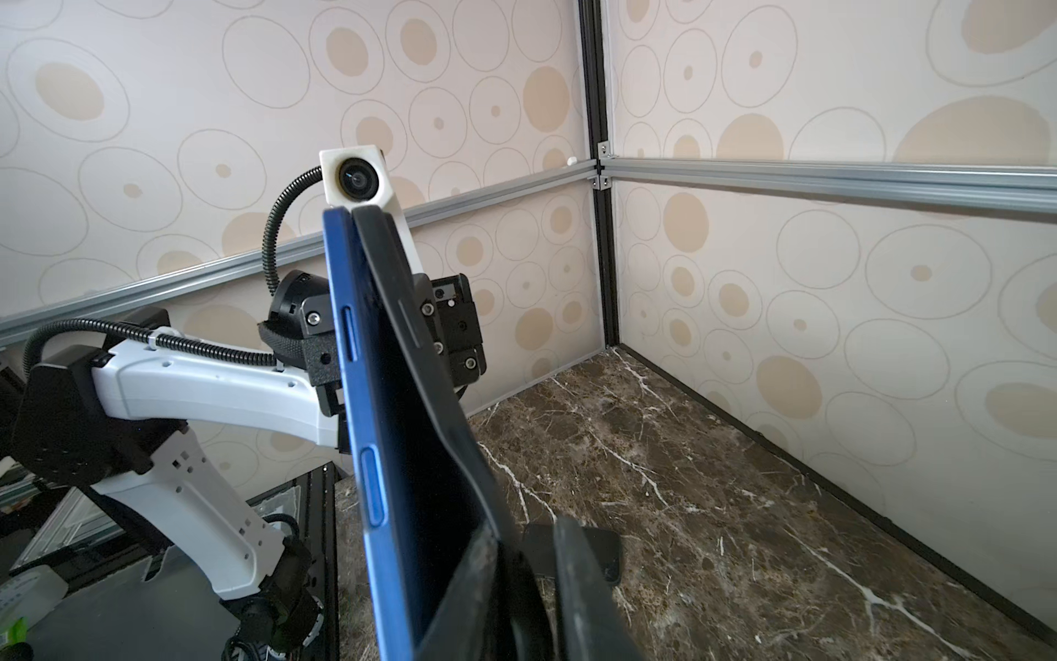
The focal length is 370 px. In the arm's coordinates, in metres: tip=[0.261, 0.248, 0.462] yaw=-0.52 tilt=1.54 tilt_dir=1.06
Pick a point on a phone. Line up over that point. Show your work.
Phone: pixel (366, 401)
Spot straight below the gripper: (524, 539)
Error right in the picture: about -0.037 m
Error up in the picture: about 0.018 m
Picture right, in the arm's axes = (cos(yaw), sin(yaw)) = (cos(-0.52), sin(-0.52)) = (0.868, -0.497)
Picture up, in the arm's axes = (-sin(yaw), cos(yaw)) = (0.497, 0.868)
Move = error right * picture right + error up * picture up = -0.037 * (0.868, -0.497) + 0.018 * (0.497, 0.868) = (-0.023, 0.034) m
New position = tip + move = (0.261, 0.248) + (-0.023, 0.034) = (0.238, 0.282) m
Distance to move = sqrt((-0.023)^2 + 0.034^2) = 0.041 m
Already lined up (within 0.02 m)? 0.041 >= 0.02, so no
